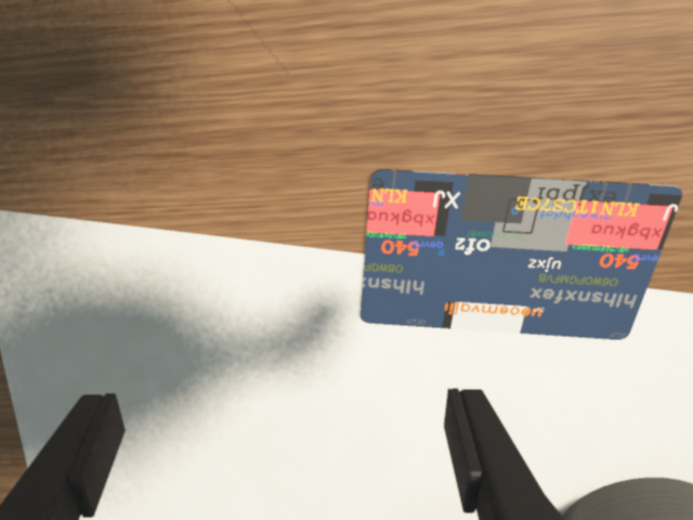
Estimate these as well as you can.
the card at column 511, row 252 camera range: 7.2 inches
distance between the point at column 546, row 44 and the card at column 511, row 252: 2.3 inches
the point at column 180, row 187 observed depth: 6.9 inches
